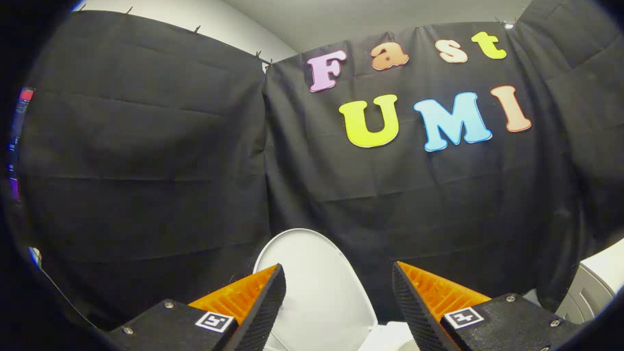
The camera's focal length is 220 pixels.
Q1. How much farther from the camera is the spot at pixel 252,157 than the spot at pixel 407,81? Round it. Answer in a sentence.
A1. With the spot at pixel 407,81 set to zero depth, the spot at pixel 252,157 sits at 0.2m.

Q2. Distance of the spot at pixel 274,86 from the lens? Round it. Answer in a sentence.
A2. The distance between the lens and the spot at pixel 274,86 is 1.3m.

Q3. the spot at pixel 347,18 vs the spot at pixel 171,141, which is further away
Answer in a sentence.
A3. Between the spot at pixel 347,18 and the spot at pixel 171,141, the more distant from the lens is the spot at pixel 347,18.

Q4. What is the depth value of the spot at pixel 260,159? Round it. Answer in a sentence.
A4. The camera sees the spot at pixel 260,159 at a depth of 1.3m.

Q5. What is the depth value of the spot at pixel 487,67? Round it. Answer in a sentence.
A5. From the viewpoint of this photo, the spot at pixel 487,67 is 0.8m away.

